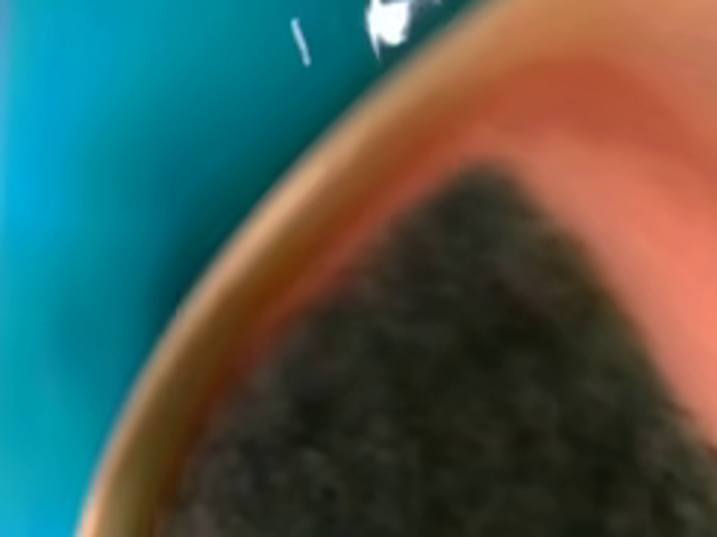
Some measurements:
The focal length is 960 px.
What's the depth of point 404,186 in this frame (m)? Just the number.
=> 0.084
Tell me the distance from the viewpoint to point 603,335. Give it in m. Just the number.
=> 0.084
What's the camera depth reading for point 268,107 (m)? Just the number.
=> 0.083
